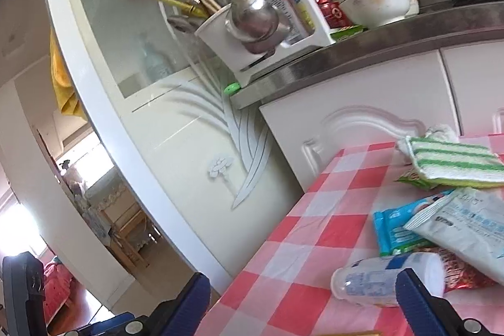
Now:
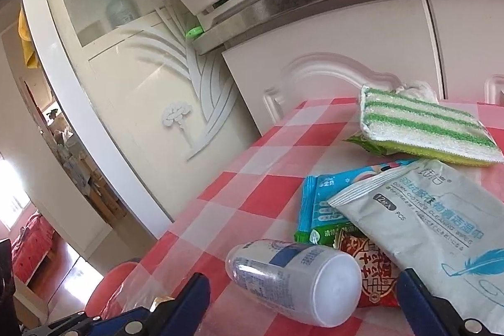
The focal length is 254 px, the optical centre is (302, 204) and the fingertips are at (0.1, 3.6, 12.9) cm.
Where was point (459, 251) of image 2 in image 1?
[499, 243]
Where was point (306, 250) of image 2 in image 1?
[410, 255]
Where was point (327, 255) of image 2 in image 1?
[427, 255]
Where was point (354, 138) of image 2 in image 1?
[403, 178]
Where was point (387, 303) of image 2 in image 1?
[460, 286]
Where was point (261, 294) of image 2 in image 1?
[380, 293]
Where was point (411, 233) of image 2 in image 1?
[467, 237]
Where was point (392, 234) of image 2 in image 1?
[456, 240]
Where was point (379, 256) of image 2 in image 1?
[449, 257]
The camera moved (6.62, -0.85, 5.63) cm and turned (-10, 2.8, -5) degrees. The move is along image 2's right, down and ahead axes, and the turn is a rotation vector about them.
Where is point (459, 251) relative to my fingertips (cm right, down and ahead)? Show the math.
Match in image 1: (499, 243)
Lens distortion: too large to triangulate
Depth ≈ 11.4 cm
Right of the camera ≈ 8.3 cm
Down from the camera ≈ 2.5 cm
Offset = (right, down, depth) − fingertips = (8.3, 2.5, 11.4) − (0.1, 3.6, 12.9) = (8.2, -1.1, -1.5) cm
Between the fingers? no
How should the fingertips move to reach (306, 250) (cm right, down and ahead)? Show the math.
Match in image 1: (410, 255)
Lens distortion: too large to triangulate
Depth ≈ 12.1 cm
Right of the camera = (x − centre x) × depth / focal length = (306 − 302) × 12.1 / 254 = 0.2 cm
Down from the camera = (y − centre y) × depth / focal length = (250 − 204) × 12.1 / 254 = 2.2 cm
Offset = (right, down, depth) − fingertips = (0.2, 2.2, 12.1) − (0.1, 3.6, 12.9) = (0.1, -1.4, -0.8) cm
Between the fingers? maybe
